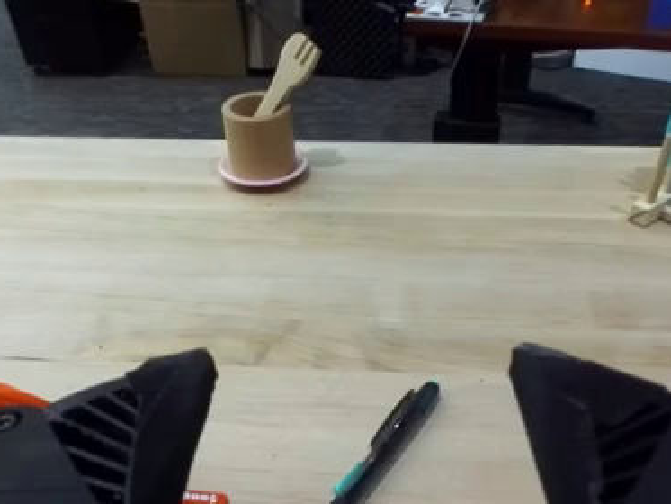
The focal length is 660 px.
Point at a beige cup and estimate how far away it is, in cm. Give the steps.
Pixel: (261, 135)
Endpoints: (255, 92), (263, 178)
Span in pixels = √((263 - 255)² + (178 - 92)²) = 86 px
Actual span ≈ 7.7 cm
Distance = focal length × actual span / span in pixels = 660 × 7.7 / 86 = 59.1 cm
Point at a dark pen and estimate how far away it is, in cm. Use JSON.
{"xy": [405, 422], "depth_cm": 35.6}
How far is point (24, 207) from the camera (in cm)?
55.4
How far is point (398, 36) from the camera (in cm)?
305.8
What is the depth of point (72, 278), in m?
0.476
